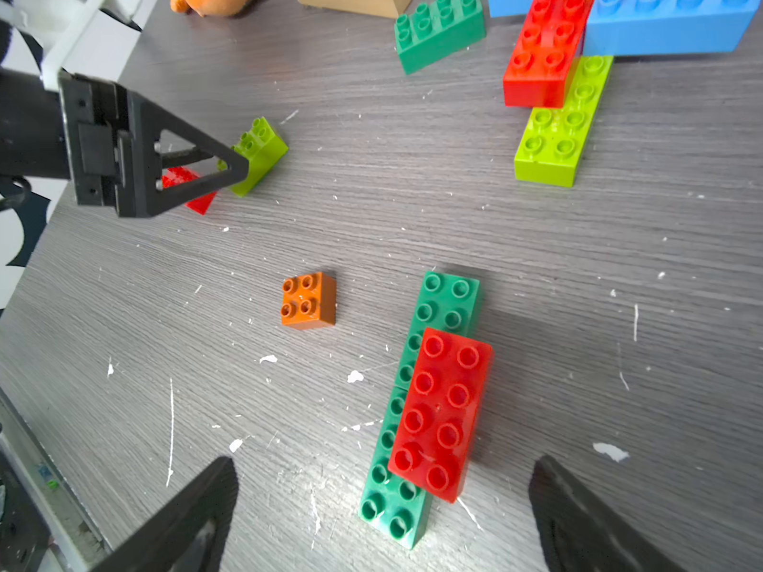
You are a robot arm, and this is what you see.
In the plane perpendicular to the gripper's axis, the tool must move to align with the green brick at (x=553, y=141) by 9 centimeters right and 8 centimeters up.
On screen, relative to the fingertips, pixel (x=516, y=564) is lower.
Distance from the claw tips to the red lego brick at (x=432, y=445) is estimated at 5 centimeters.
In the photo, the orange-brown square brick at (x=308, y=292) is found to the left of the gripper.
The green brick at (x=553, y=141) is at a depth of 17 centimeters.
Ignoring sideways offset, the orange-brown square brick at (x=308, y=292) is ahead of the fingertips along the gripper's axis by 13 centimeters.
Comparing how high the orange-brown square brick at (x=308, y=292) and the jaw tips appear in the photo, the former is higher.
